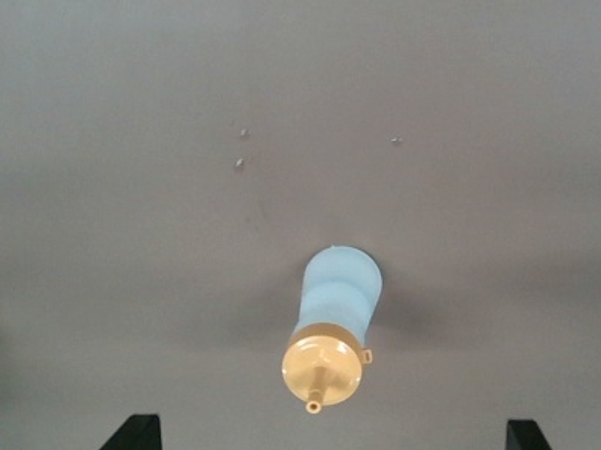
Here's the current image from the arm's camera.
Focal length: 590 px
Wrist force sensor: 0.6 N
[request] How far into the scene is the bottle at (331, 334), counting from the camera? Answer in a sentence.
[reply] It's about 15.2 in away.
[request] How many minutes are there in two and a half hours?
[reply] There are 150 minutes in two and a half hours.
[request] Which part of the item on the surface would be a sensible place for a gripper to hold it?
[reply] Around its blue body
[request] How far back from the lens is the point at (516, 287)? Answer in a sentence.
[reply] It's roughly 20.2 in from the lens.
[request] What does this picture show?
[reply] A light blue bottle with a yellow-orange lid and spout is on a plain grey surface, with a few small droplet-like spots nearby and two dark gripper tips at the bottom edge.
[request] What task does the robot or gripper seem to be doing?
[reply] It seems to be approaching an item on a plain surface, perhaps to pick it up.
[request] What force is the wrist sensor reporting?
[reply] The wrist sensor is reporting 0.6 N.
